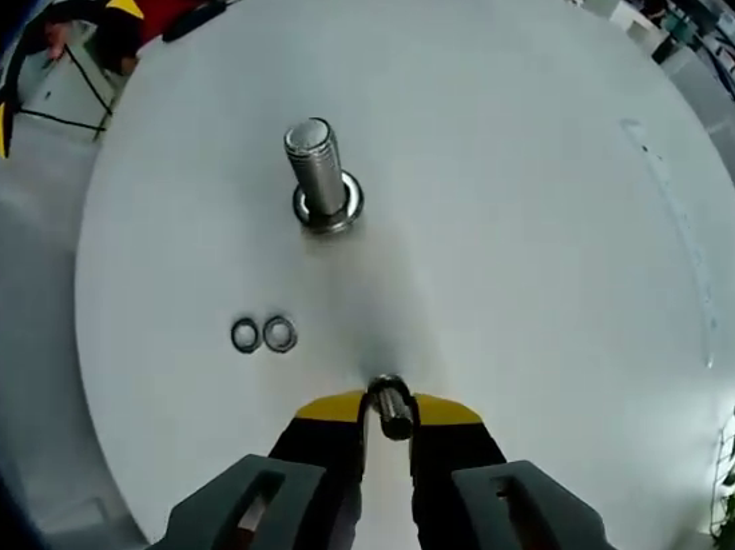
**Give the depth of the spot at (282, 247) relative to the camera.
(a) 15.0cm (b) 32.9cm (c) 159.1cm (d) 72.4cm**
(a)

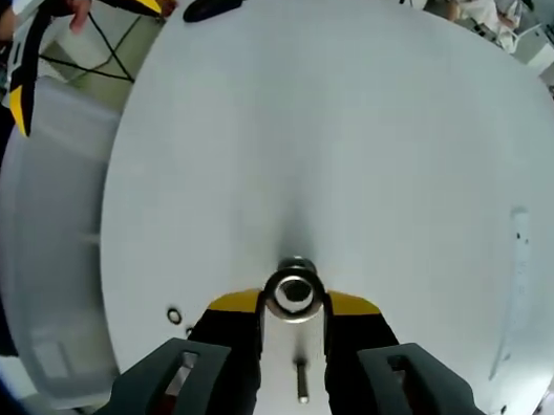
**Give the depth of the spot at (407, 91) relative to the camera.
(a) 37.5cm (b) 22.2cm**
(b)

